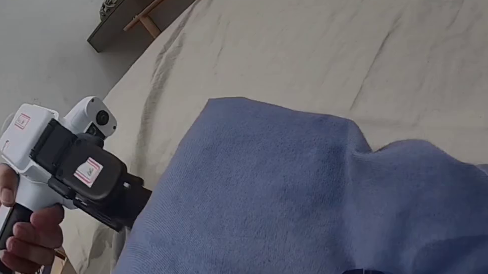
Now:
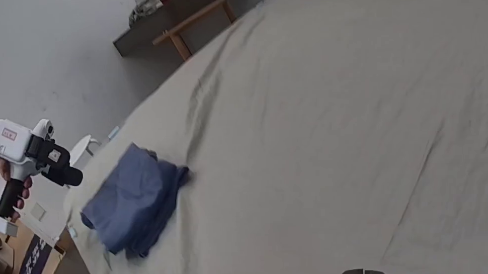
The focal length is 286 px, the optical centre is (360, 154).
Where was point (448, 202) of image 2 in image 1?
[409, 78]
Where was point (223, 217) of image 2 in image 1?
[173, 150]
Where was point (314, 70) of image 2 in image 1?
[272, 5]
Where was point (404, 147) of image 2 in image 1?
[358, 40]
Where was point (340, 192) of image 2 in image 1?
[288, 94]
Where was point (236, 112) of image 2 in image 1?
[195, 59]
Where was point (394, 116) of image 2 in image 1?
[348, 19]
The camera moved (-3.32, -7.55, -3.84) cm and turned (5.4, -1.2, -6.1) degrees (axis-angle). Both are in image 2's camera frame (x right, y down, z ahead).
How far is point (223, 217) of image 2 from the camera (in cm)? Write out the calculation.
Match in image 1: (173, 150)
Lens distortion: too large to triangulate
Estimated depth ~ 31.1 cm
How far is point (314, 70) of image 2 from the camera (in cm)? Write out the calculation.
Match in image 1: (272, 5)
Lens distortion: too large to triangulate
Estimated depth ~ 49.3 cm
